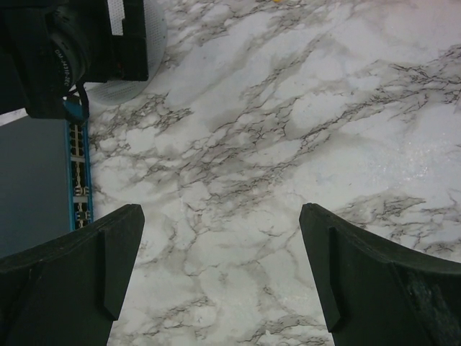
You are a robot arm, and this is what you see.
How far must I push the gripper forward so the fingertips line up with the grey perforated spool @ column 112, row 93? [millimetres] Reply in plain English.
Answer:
The gripper's remaining advance to be level with the grey perforated spool @ column 112, row 93 is 334 mm.
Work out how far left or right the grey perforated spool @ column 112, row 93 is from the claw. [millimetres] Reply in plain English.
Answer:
The arm's lateral step to align the jaws with the grey perforated spool @ column 112, row 93 is 195 mm left.
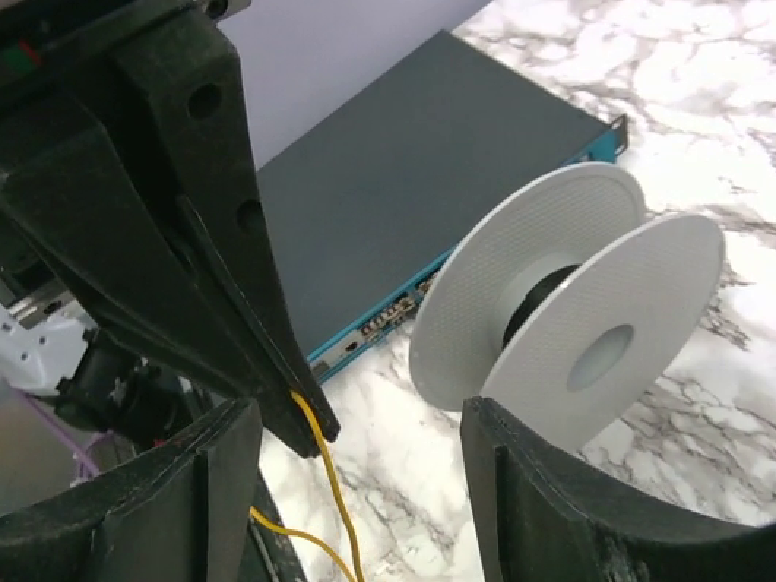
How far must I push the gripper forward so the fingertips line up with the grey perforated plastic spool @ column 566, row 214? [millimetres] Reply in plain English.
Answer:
The gripper's remaining advance to be level with the grey perforated plastic spool @ column 566, row 214 is 197 mm.
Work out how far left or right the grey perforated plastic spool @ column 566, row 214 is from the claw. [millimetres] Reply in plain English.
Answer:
The arm's lateral step to align the jaws with the grey perforated plastic spool @ column 566, row 214 is 118 mm right.
